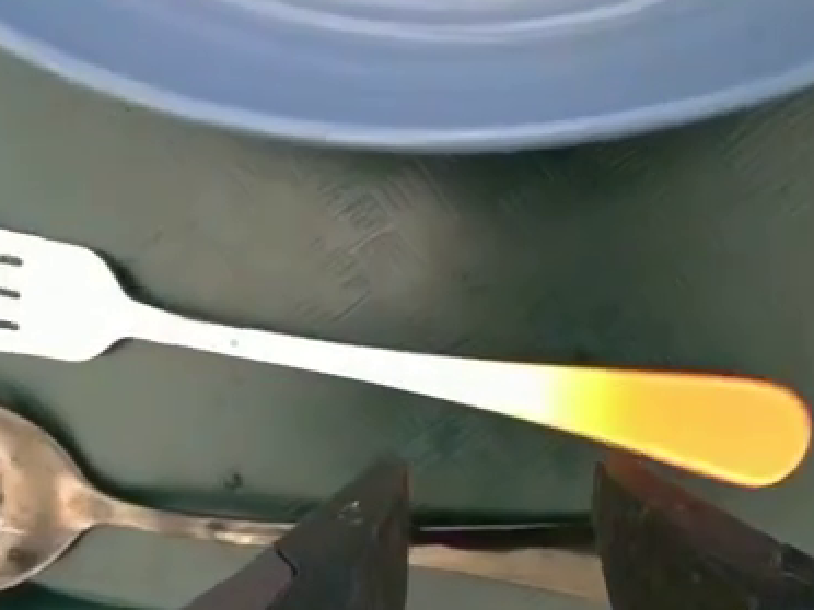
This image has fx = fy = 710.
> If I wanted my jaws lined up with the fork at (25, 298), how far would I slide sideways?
Left 95 mm
